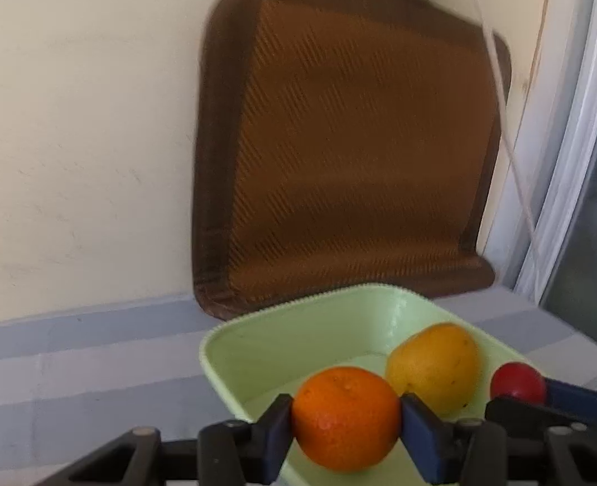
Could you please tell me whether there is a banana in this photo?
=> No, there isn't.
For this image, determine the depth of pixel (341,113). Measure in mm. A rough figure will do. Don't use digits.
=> Three hundred eighty-one millimetres.
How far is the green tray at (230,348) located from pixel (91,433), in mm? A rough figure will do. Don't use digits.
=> One hundred eight millimetres.
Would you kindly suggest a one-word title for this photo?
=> Fruit
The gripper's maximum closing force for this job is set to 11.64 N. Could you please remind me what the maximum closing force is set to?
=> The maximum closing force is set to 11.64 N.
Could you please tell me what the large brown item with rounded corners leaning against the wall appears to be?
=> It appears to be a brown serving tray with a woven-looking pattern.
